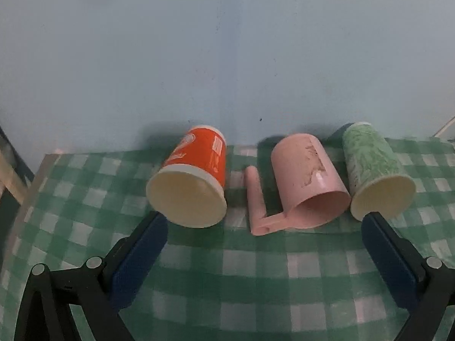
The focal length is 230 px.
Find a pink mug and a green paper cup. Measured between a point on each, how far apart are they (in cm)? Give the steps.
Pink mug: at (310, 165), depth ≈ 24.5 cm
Green paper cup: at (365, 160), depth ≈ 26.3 cm
Difference across the image ≈ 7.3 cm
Depth difference = 26.3 - 24.5 = 1.8 cm
Total distance = √(difference across the image² + depth difference²) = √(7.3² + 1.8²) = 7.5 cm
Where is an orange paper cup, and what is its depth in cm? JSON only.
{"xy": [185, 191], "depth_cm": 22.0}
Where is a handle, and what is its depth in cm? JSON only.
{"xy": [261, 223], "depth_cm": 24.3}
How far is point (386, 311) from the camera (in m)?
0.183
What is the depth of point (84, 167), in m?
0.295
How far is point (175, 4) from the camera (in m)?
0.209
